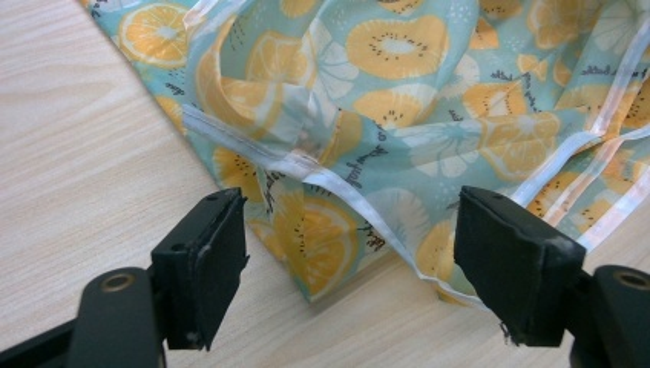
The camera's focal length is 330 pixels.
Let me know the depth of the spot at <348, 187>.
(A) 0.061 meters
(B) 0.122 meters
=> (B) 0.122 meters
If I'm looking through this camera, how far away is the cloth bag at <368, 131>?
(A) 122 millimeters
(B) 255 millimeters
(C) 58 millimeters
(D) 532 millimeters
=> (A) 122 millimeters
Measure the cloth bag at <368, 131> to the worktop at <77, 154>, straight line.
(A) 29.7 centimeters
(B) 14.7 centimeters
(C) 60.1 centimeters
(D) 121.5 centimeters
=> (B) 14.7 centimeters
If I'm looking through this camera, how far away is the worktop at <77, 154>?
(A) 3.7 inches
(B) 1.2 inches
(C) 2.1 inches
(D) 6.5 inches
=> (D) 6.5 inches
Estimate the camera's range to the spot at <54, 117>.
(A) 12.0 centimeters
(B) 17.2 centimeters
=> (B) 17.2 centimeters
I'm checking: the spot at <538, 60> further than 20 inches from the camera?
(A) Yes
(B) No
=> (B) No
